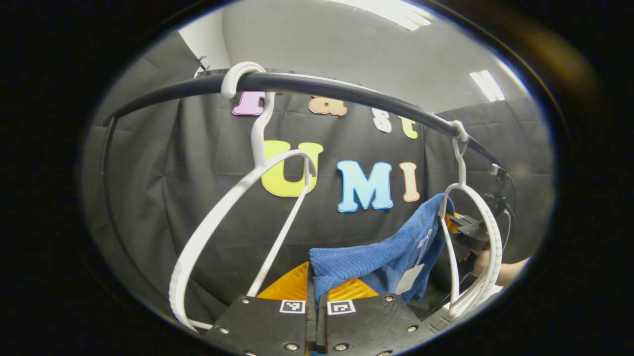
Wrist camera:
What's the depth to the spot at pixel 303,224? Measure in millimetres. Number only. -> 727
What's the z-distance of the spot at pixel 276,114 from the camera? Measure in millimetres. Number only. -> 784
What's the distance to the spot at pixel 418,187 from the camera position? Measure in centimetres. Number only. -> 95.0
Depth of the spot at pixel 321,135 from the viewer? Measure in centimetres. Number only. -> 82.4
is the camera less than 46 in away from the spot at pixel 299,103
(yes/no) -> Yes.
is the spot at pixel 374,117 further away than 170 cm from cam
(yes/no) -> No.
